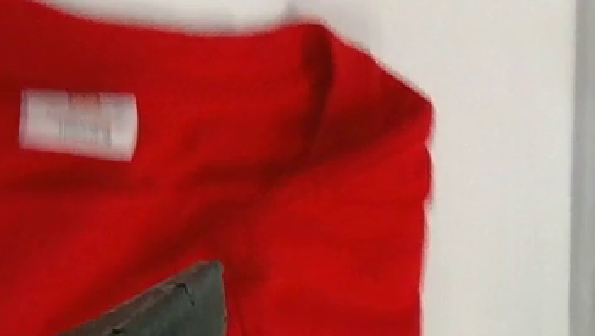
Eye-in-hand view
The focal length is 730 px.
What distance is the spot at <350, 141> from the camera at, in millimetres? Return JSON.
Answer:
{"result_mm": 274}
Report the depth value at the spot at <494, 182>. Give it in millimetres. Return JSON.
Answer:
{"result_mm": 357}
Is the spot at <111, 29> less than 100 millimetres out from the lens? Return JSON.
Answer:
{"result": false}
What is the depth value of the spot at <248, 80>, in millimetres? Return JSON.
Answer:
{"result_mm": 248}
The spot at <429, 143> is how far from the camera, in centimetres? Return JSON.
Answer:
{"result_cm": 31.8}
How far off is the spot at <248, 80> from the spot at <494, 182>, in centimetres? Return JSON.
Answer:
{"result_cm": 16.2}
